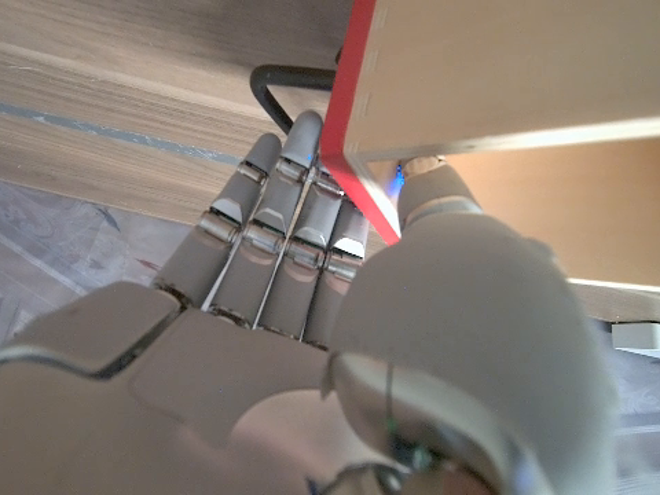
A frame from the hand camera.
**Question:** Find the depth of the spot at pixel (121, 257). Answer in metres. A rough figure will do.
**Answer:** The depth is 0.49 metres.

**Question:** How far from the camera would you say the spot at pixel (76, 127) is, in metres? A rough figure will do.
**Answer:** Approximately 0.29 metres.

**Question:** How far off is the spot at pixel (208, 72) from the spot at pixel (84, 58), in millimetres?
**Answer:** Straight line: 95 millimetres.

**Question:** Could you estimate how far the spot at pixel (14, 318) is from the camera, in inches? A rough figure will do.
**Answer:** The depth is 17 inches.

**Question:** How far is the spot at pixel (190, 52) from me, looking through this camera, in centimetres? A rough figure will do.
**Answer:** It's 19 centimetres away.

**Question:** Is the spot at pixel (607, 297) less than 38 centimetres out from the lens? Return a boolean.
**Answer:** False

